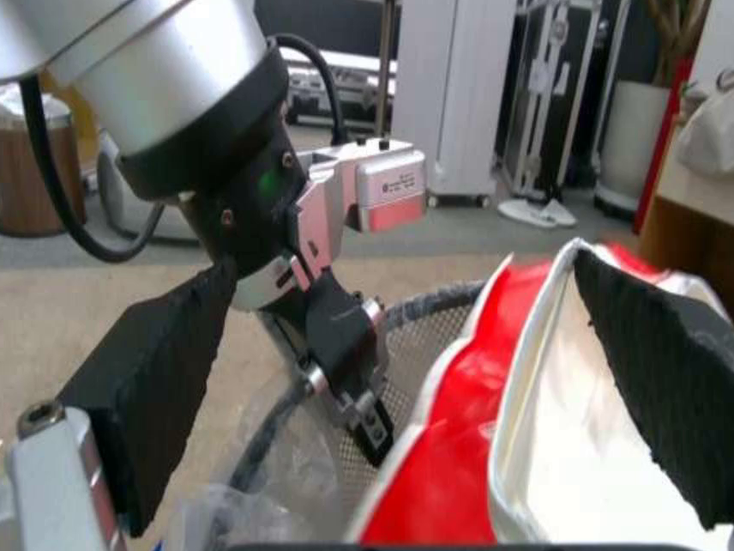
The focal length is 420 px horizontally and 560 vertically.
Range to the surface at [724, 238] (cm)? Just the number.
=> 118.8
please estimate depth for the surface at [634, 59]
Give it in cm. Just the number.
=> 215.6
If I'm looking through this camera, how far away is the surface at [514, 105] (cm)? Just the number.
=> 220.6
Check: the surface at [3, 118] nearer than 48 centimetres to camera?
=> No
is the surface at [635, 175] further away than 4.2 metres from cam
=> No
